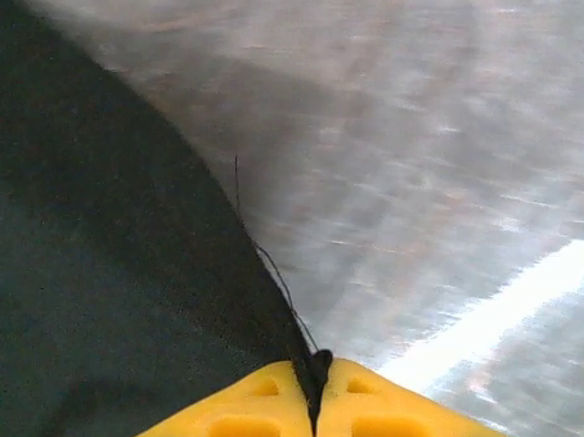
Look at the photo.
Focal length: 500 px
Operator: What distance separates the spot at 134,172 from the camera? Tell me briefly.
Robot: About 187 millimetres.
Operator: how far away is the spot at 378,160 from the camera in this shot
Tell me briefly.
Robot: Estimated at 178 millimetres.
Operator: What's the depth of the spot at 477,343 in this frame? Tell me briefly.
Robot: 192 millimetres, roughly.
